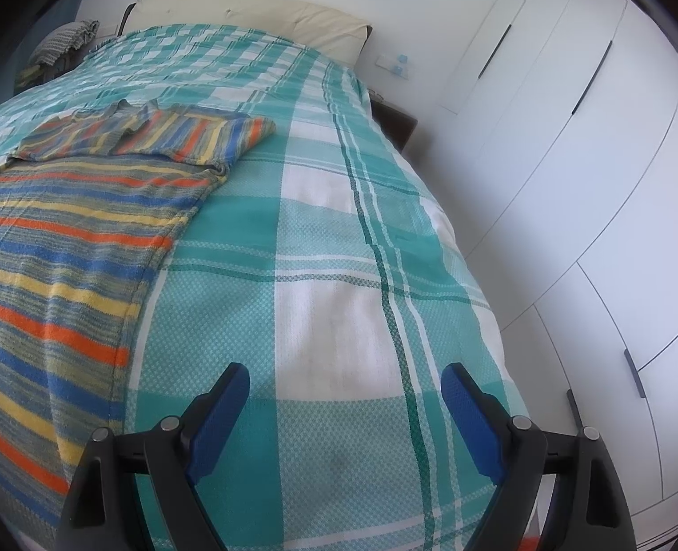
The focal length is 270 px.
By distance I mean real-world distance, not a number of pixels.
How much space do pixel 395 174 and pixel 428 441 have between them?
1.096 ft

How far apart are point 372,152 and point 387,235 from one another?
210mm

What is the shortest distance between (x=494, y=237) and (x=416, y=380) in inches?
41.31

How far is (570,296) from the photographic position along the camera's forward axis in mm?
611

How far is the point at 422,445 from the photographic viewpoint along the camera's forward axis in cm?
12.7

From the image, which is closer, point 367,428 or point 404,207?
point 367,428

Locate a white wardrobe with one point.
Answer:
(584, 208)

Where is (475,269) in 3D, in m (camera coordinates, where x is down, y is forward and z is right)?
(-0.032, 1.073, 0.584)

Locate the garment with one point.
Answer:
[73, 235]

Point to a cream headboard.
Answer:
[251,13]

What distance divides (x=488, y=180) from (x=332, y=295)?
1.21 meters

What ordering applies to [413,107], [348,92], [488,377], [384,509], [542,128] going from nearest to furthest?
[384,509], [488,377], [542,128], [348,92], [413,107]

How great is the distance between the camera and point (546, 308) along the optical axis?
692mm

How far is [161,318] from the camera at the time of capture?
126mm

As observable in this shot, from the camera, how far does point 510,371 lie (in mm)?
769

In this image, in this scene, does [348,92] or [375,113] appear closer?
[348,92]

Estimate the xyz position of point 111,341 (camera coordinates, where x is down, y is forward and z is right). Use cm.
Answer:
(3.2, 10.1, -11.7)

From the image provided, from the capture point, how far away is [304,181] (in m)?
0.27

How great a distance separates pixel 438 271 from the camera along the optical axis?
250 millimetres

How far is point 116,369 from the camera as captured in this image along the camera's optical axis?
0.312 ft
